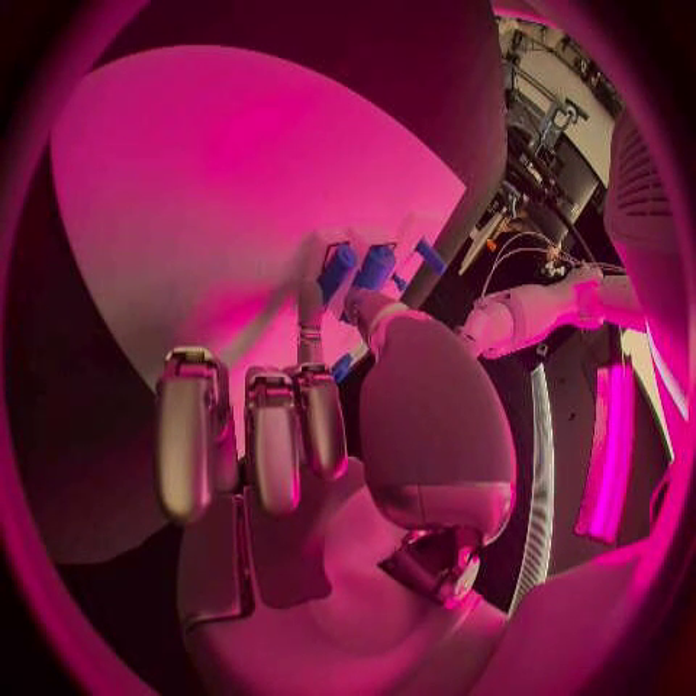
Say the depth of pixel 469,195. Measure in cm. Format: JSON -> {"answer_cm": 26.9}
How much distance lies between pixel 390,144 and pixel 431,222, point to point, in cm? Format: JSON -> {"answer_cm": 15.6}
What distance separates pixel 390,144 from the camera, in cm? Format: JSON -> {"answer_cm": 9.7}
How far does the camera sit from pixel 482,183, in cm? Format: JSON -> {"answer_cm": 28.1}
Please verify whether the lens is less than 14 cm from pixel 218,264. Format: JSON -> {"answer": true}
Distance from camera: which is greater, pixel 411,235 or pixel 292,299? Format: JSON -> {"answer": "pixel 411,235"}
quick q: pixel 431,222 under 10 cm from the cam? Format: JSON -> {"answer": false}
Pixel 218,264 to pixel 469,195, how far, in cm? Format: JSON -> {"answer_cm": 39.7}
